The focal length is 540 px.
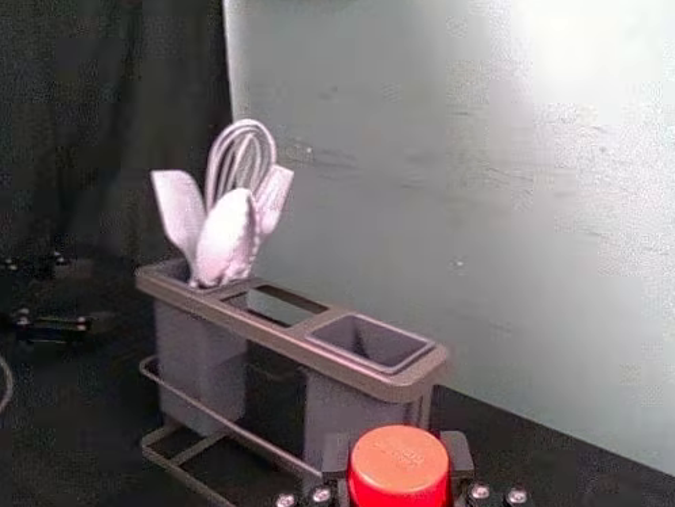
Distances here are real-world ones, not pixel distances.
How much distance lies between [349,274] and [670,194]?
1.758 feet

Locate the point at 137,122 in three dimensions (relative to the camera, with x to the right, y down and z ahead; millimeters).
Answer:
(-354, -232, 960)

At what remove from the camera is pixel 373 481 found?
0.13 metres

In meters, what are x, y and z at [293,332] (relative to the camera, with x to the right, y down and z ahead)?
(-0.026, 0.048, 0.321)

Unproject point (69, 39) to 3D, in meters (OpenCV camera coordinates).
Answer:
(-0.418, -0.334, 0.845)

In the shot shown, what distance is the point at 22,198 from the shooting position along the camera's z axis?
0.87 m

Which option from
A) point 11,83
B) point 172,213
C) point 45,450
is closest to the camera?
point 172,213

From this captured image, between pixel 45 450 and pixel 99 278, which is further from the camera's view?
pixel 99 278

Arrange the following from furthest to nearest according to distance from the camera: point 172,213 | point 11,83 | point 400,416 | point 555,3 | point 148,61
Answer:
point 148,61 → point 11,83 → point 555,3 → point 172,213 → point 400,416

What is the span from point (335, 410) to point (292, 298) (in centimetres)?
9.7

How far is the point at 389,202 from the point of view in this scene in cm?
90.8

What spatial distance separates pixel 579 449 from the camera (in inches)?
19.16

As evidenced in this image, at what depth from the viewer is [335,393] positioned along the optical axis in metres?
0.31

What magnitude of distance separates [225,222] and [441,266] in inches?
23.08

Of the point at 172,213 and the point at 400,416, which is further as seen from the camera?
the point at 172,213

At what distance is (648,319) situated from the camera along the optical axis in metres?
0.71

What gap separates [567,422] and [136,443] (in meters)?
0.65

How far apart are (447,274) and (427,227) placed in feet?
0.28

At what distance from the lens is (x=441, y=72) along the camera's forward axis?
0.80m

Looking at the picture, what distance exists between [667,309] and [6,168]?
0.99 metres

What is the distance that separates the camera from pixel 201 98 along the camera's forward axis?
968 millimetres

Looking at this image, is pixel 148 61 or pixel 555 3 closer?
pixel 555 3

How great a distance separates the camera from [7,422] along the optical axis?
472mm
